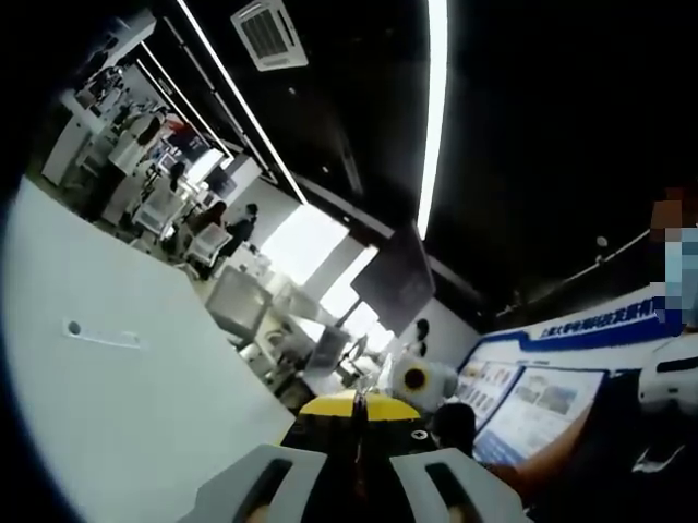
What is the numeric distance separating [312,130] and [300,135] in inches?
18.65

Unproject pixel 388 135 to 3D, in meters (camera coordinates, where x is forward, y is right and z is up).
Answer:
(2.320, 0.333, 1.772)

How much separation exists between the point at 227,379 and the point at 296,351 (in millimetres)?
1634

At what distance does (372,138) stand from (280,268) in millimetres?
3593

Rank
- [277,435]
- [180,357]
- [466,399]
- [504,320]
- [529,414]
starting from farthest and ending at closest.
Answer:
[504,320] → [466,399] → [529,414] → [277,435] → [180,357]

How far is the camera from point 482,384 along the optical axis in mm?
2490

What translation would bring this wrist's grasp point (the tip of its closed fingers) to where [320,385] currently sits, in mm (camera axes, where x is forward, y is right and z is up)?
(791, -171, -380)

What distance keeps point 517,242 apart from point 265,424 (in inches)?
111.59

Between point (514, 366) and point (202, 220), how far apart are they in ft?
14.055

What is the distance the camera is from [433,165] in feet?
5.394

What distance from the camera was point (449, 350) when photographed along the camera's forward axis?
13.352ft

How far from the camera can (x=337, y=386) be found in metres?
1.041

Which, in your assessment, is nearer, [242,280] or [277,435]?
[277,435]

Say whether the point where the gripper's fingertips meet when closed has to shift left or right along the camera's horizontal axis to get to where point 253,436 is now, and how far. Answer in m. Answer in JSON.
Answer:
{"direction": "left", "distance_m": 0.290}

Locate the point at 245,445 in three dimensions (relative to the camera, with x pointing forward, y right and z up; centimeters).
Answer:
(42.7, -29.1, -40.7)

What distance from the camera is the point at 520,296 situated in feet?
9.030

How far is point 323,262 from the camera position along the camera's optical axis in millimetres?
5084

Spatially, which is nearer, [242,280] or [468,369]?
[242,280]

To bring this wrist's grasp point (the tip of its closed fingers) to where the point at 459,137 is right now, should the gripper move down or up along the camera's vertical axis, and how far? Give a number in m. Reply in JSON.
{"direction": "up", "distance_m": 1.405}

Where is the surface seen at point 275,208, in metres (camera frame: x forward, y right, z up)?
(5.650, -2.280, 2.033)

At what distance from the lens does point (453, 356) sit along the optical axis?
4010mm

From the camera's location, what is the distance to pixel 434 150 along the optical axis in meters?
1.492

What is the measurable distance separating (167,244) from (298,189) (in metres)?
3.179

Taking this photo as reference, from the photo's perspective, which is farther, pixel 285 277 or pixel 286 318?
pixel 285 277

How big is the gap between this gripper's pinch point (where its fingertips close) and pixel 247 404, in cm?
67.0

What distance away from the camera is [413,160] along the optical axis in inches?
96.54

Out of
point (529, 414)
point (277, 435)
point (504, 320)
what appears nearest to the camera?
point (277, 435)
